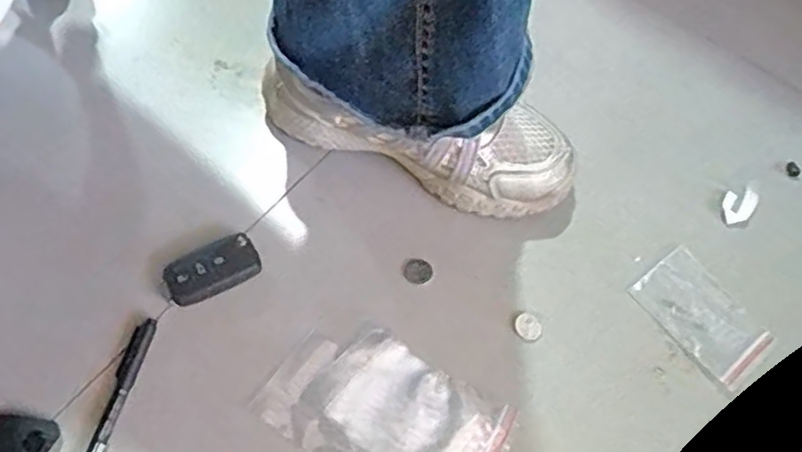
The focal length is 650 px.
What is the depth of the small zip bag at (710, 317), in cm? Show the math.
Endpoints: (653, 266), (754, 369)
Actual span ≈ 10.3 cm
Apparent span = √((754 - 653)² + (369 - 266)²) = 144 px
Distance = focal length · actual span / apparent span = 650 · 10.3 / 144 = 46.5 cm
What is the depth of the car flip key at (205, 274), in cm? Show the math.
Endpoints: (167, 291), (256, 250)
Actual span ≈ 6.9 cm
Apparent span = √((256 - 167)² + (291 - 250)²) = 98 px
Distance = focal length · actual span / apparent span = 650 · 6.9 / 98 = 45.8 cm
